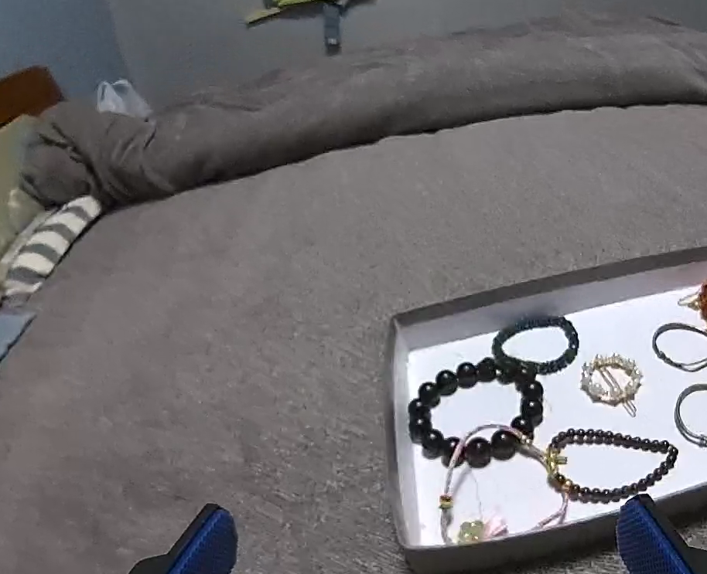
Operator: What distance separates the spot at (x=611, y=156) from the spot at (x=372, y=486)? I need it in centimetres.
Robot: Around 52.3 cm, point to point.
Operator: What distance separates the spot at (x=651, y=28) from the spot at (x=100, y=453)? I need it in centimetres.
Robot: Around 137.8 cm, point to point.
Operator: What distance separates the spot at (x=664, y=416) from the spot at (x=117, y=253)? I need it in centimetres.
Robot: Around 82.5 cm, point to point.
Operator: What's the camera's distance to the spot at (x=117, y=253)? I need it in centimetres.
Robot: Looks like 77.5 cm.
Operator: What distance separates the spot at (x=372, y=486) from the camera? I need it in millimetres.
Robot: 261 mm.
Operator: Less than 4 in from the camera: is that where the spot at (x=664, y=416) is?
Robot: No
